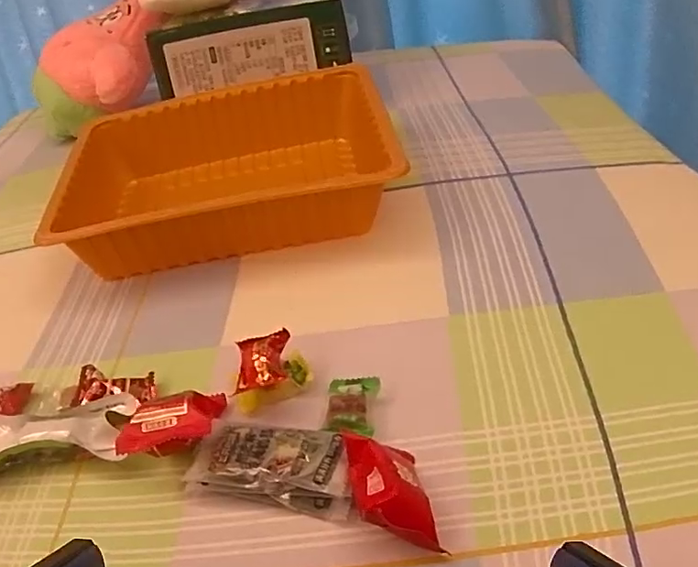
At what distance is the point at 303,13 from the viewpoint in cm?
65.6

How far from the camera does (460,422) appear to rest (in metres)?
0.358

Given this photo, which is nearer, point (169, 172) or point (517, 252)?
point (517, 252)

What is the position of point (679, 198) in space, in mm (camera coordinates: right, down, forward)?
(269, -77, 514)

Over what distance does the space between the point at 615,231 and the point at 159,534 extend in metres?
0.377

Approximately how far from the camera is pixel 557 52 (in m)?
0.831

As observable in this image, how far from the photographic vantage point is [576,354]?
38.9cm

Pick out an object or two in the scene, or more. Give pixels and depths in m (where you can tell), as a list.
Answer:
- white-green pouch [46,440]: 0.352 m
- green box [246,52]: 0.674 m
- pink-green plush [95,65]: 0.722 m
- clear dark-printed packet [278,464]
- empty orange tray [229,221]: 0.482 m
- red packet [169,422]: 0.332 m

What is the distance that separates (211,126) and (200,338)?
260 millimetres

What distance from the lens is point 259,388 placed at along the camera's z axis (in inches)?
14.94

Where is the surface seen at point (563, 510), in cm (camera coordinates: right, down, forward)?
(10.3, 10.5, 30.2)

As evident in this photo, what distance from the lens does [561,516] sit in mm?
299

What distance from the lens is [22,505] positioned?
0.343m

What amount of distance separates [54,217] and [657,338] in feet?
1.409

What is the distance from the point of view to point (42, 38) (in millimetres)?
1088

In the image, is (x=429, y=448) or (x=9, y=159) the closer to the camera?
(x=429, y=448)

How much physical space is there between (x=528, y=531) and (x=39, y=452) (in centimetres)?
27.4

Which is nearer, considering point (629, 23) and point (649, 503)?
point (649, 503)
